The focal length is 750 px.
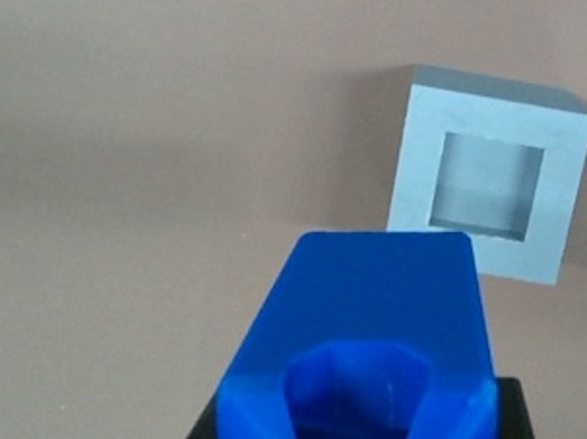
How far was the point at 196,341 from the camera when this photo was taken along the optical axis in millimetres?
504

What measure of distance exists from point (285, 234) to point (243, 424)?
34.4cm

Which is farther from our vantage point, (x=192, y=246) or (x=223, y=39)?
(x=192, y=246)

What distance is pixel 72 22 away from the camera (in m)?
0.45

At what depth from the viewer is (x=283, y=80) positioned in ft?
1.44

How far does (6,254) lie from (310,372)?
1.344 ft

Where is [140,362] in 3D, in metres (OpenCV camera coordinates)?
(-0.095, 0.091, 0.515)

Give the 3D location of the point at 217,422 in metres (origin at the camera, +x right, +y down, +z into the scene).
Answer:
(-0.012, 0.033, 0.130)

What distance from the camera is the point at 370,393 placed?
0.14 meters

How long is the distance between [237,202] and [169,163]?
0.05 m

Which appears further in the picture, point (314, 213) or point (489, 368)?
point (314, 213)

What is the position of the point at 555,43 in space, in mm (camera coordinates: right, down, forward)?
(149, -100, 403)

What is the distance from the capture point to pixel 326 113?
1.445ft

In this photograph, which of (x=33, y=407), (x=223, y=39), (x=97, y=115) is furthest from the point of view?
(x=33, y=407)

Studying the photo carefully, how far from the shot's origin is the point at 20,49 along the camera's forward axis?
0.46 m

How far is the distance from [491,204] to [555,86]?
9.5 cm

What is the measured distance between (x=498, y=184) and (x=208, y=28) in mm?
191

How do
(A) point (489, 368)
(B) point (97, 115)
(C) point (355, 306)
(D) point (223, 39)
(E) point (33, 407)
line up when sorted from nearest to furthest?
1. (A) point (489, 368)
2. (C) point (355, 306)
3. (D) point (223, 39)
4. (B) point (97, 115)
5. (E) point (33, 407)

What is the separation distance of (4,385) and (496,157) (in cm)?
36.1

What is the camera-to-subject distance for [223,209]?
1.545ft

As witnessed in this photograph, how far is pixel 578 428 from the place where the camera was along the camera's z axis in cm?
48.0

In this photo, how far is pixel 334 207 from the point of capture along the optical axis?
45.9 centimetres

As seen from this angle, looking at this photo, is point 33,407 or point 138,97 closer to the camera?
point 138,97
